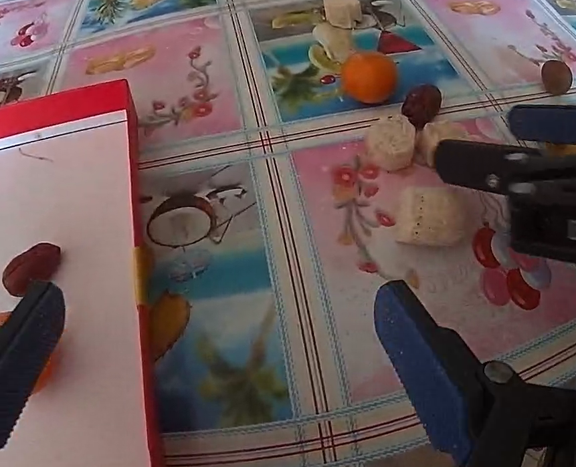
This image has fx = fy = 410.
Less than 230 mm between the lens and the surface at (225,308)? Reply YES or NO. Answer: YES
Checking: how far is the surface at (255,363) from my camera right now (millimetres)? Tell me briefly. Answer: 150 mm from the camera.
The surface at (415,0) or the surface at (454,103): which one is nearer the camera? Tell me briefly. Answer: Going with the surface at (454,103).
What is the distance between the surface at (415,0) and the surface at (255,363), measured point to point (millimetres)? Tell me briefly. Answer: Around 284 mm, point to point.
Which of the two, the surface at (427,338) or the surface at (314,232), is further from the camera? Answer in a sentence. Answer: That would be the surface at (314,232).
